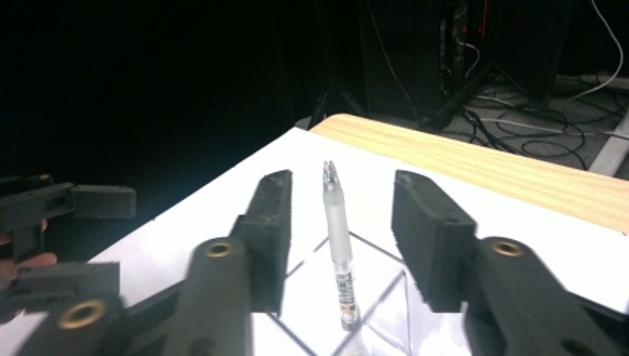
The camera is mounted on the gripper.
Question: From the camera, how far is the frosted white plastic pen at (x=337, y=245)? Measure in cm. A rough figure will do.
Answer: 17 cm

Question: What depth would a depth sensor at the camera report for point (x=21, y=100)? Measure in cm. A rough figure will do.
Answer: 45 cm

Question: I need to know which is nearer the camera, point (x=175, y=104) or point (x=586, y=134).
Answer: point (x=175, y=104)

